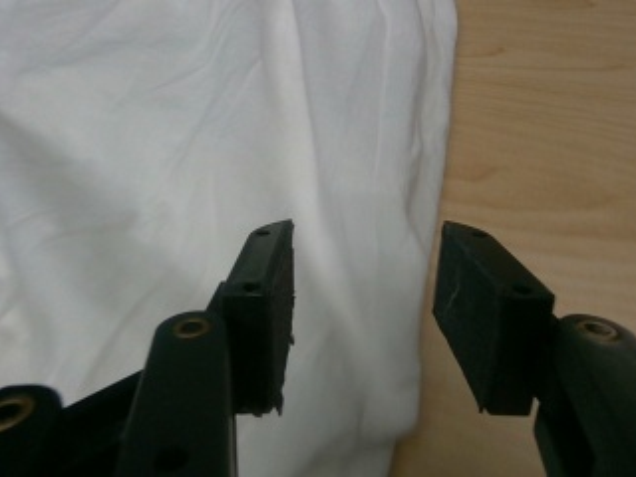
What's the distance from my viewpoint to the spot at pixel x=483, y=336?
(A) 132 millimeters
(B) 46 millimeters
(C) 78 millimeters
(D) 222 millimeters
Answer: C
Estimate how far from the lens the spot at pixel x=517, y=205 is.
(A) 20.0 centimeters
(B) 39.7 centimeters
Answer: A
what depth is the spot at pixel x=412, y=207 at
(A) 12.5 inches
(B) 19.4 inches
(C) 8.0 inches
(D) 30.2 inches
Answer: C
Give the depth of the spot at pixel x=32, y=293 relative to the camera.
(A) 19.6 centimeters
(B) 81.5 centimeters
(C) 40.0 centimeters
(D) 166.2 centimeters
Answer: A
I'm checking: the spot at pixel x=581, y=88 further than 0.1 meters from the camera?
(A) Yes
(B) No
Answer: A
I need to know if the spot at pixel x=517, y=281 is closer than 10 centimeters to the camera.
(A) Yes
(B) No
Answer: A
